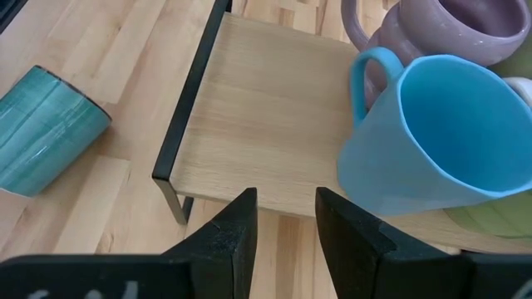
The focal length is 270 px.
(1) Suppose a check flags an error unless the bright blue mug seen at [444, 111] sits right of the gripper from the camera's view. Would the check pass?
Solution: Yes
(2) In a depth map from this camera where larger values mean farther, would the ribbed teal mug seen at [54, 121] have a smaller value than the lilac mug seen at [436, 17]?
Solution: No
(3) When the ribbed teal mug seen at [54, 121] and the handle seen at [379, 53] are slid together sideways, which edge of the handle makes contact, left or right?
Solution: Left
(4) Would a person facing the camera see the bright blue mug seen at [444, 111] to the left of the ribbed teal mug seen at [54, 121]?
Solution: Yes
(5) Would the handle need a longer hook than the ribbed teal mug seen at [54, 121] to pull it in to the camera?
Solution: No
